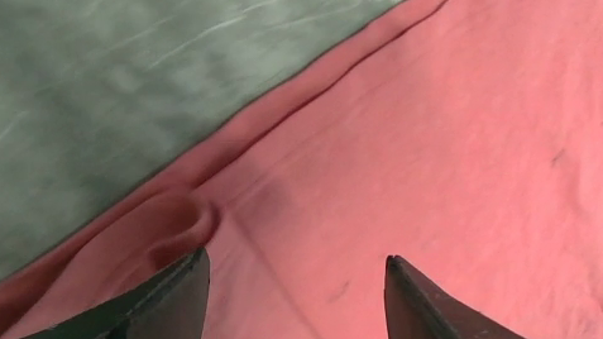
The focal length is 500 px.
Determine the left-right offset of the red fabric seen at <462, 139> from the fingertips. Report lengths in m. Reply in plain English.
Taken left-right from the claw, the red fabric seen at <462, 139> is located 0.080 meters right.
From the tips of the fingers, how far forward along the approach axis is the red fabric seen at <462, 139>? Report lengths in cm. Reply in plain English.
Along the tool axis, the red fabric seen at <462, 139> sits beyond the tool tip by 10.9 centimeters.
